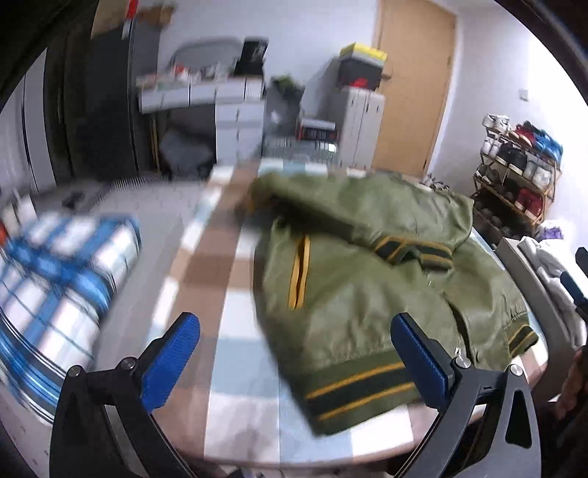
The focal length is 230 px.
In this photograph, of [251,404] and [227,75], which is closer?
[251,404]

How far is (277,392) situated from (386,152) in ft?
6.85

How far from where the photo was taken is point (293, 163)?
1.531 ft

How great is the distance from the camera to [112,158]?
1.11 m

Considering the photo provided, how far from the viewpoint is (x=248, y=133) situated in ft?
4.05

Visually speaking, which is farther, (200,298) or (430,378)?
(200,298)

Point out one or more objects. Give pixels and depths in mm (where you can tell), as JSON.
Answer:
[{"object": "green jacket", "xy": [371, 279]}, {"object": "checked bed", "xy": [234, 353], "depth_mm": 156}]

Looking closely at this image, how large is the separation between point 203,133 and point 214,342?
1.65 metres

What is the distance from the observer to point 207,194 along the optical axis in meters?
0.32

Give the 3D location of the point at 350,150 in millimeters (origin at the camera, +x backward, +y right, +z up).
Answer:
(-1313, 346, 637)

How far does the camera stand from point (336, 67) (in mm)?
1288

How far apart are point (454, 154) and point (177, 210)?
86.81 inches

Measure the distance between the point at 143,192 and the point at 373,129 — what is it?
1.47m

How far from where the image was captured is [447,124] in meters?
1.56

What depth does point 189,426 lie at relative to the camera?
0.11 metres

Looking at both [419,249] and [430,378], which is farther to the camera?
[419,249]

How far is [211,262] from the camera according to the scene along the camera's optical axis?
0.22 meters

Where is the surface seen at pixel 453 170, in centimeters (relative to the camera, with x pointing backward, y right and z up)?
(-159.8, 143.3, 73.5)
